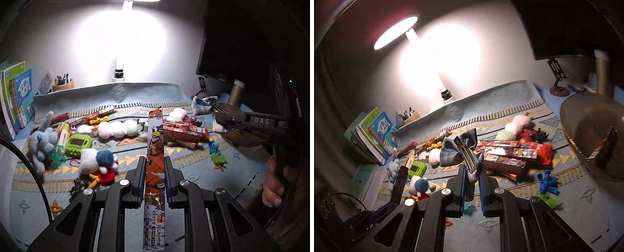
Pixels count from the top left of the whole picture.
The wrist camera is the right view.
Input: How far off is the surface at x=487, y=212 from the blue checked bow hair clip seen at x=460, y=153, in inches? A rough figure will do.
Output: 3 inches
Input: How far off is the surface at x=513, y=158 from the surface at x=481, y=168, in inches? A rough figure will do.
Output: 6 inches
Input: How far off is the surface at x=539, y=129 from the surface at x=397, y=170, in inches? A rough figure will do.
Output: 17 inches
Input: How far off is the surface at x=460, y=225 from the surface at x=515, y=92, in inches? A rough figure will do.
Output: 17 inches
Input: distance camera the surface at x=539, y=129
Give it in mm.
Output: 260 millimetres
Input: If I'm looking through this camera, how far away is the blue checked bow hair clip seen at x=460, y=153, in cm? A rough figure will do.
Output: 12 centimetres
